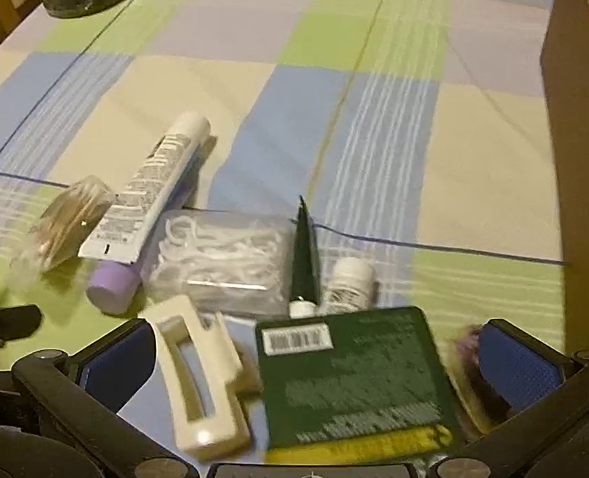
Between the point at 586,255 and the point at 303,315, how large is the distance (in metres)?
0.163

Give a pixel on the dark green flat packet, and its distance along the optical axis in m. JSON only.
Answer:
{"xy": [355, 381], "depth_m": 0.235}

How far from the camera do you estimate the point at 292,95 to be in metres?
0.416

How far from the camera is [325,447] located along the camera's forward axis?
0.215 metres

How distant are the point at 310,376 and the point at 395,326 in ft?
0.170

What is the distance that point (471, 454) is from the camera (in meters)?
0.063

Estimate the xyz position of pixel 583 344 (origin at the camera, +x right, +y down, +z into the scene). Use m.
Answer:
(0.150, 0.058, 0.237)

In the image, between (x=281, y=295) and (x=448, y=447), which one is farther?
(x=281, y=295)

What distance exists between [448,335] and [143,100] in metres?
0.317

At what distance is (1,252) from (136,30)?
0.949 ft

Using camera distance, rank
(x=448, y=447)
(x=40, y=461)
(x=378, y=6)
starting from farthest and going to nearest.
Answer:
(x=378, y=6), (x=448, y=447), (x=40, y=461)

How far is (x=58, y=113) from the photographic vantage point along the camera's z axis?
0.431 metres

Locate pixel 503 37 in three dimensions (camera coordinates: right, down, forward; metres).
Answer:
(0.206, -0.197, 0.451)

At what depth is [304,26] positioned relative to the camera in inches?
18.85

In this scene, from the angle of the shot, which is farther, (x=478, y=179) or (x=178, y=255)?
(x=478, y=179)

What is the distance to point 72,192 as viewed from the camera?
0.330 metres

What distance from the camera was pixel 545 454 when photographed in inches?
2.47

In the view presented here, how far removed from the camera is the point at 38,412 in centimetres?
7.5
